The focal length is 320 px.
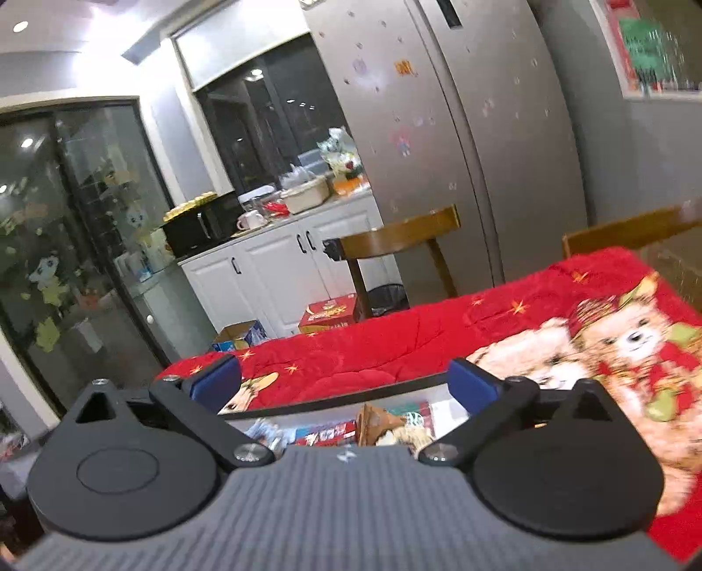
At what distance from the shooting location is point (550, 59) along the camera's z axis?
0.895 m

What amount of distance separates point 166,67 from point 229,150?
2.841 ft

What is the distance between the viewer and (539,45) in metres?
0.877

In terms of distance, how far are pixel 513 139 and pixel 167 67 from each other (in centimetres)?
228.1

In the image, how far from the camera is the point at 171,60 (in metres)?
1.707

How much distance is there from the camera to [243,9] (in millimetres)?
1553

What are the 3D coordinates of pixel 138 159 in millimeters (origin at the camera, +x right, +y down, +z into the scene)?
(-1471, -840, 1854)

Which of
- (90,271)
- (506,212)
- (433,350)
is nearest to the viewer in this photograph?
(433,350)

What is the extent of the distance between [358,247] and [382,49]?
2.504ft

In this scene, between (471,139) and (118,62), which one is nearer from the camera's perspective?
(471,139)

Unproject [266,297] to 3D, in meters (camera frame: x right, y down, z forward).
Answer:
(-0.484, 0.109, 1.927)

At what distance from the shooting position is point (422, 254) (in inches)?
52.03

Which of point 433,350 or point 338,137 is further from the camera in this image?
point 338,137

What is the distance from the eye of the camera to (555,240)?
1.197 m

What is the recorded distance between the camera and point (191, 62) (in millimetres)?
1745

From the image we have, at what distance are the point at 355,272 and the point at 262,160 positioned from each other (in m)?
1.352

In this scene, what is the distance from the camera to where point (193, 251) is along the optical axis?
1900 millimetres
